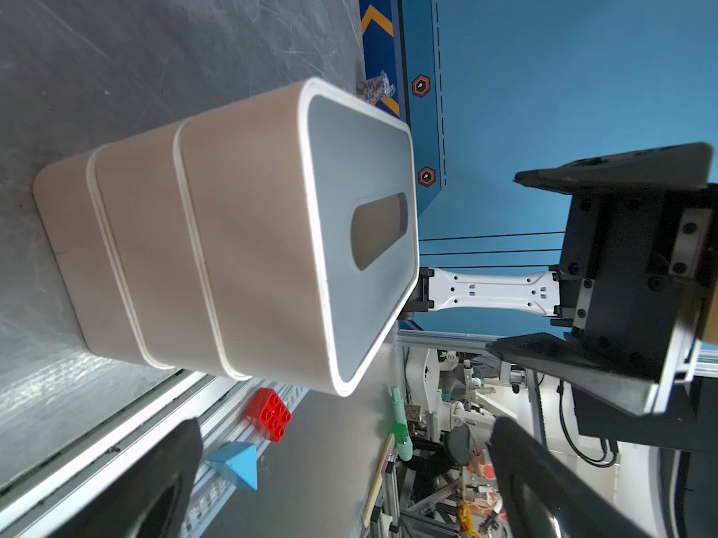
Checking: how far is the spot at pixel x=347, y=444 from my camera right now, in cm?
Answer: 56 centimetres
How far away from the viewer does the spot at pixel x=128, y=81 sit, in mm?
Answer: 210 millimetres
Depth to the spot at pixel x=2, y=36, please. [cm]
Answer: 15 centimetres
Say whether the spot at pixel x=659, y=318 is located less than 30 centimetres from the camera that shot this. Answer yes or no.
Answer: Yes
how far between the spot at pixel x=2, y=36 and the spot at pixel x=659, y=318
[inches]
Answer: 15 inches
